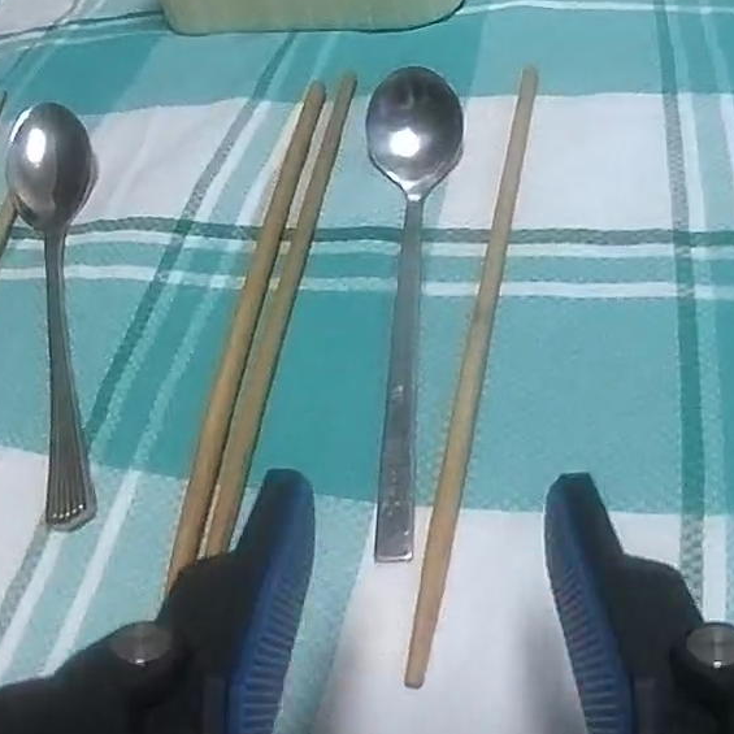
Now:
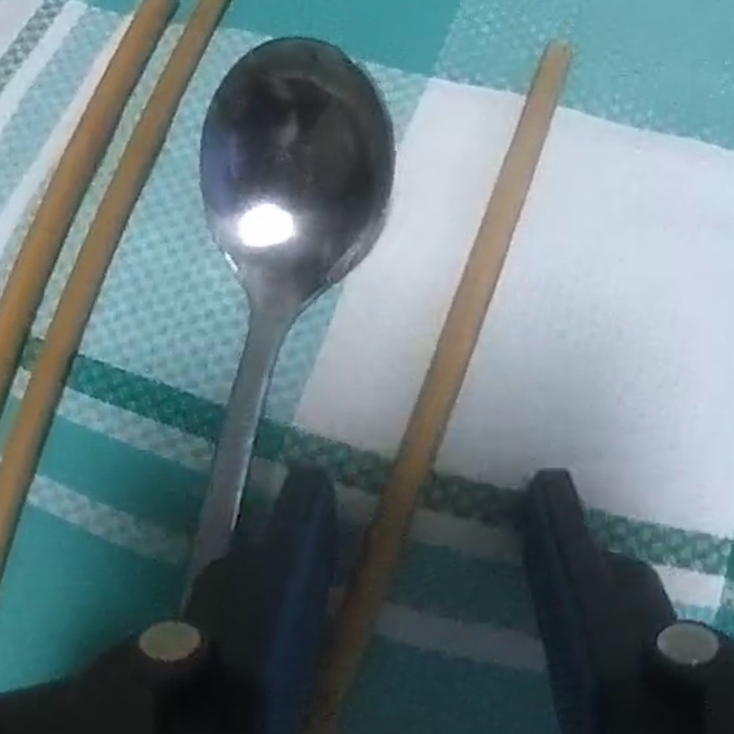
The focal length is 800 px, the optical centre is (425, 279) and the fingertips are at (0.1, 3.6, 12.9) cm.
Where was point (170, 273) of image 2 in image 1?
[360, 188]
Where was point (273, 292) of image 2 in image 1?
[415, 181]
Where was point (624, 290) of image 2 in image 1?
[585, 152]
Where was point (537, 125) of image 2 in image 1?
[526, 103]
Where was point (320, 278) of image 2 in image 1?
[439, 167]
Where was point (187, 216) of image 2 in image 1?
[361, 166]
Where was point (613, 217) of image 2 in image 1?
[573, 128]
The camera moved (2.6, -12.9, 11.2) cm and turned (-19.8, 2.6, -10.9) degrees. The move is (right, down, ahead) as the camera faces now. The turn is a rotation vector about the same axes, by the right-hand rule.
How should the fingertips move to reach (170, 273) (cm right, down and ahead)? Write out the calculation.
Match in image 1: (360, 188)
Lens distortion: small
With the camera's turn undone = (360, 188) rotated by (19.8, -2.6, 10.9) degrees = (363, -132)
Shift in y = -132 - 273 = -405 px
Pixels from centre = -132 - 279 = -411 px
Depth = (focal length * move down - pixels from centre * move ahead) / shift = (800 * (-12.9) - (-411) * 11.2) / (-405) = (-10320 - (-4603.2)) / (-405) = -5716.8 / (-405) = 14.1 cm
Right of the camera = (x - centre x) * depth / focal length = (170 - 425) * 14.1 / 800 = -4.5 cm
Down from the camera = (y - centre y) * depth / focal length = (273 - 279) * 14.1 / 800 = -0.1 cm
Offset = (right, down, depth) - fingertips = (-4.5, -0.1, 14.1) - (0.1, 3.6, 12.9) = (-4.6, -3.7, 1.2) cm
Would closing now pinch that exact spot? no
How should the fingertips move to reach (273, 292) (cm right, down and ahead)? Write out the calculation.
Match in image 1: (415, 181)
Lens distortion: small
With the camera's turn undone = (415, 181) rotated by (19.8, -2.6, 10.9) degrees = (425, -127)
Shift in y = -127 - 292 = -419 px
Pixels from centre = -127 - 279 = -406 px
Depth = (focal length * move down - pixels from centre * move ahead) / shift = (800 * (-12.9) - (-406) * 11.2) / (-419) = (-10320 - (-4547.2)) / (-419) = -5772.8 / (-419) = 13.8 cm
Right of the camera = (x - centre x) * depth / focal length = (273 - 425) * 13.8 / 800 = -2.6 cm
Down from the camera = (y - centre y) * depth / focal length = (292 - 279) * 13.8 / 800 = 0.2 cm
Offset = (right, down, depth) - fingertips = (-2.6, 0.2, 13.8) - (0.1, 3.6, 12.9) = (-2.7, -3.4, 0.9) cm
Would closing now pinch that exact spot? no
